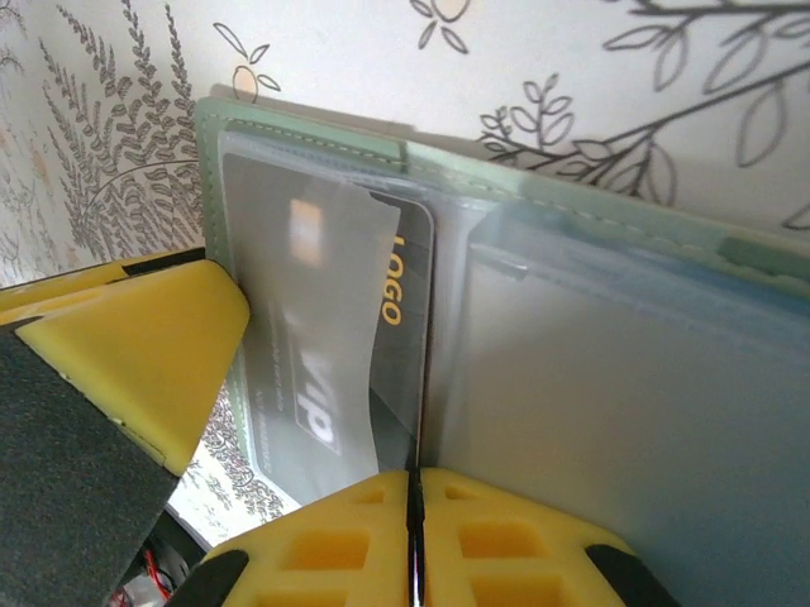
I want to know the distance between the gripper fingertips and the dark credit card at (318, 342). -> About 3.5 centimeters.
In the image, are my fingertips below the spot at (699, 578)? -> No.
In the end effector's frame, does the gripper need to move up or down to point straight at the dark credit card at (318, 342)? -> Up.
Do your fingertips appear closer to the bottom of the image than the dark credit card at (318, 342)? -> Yes.
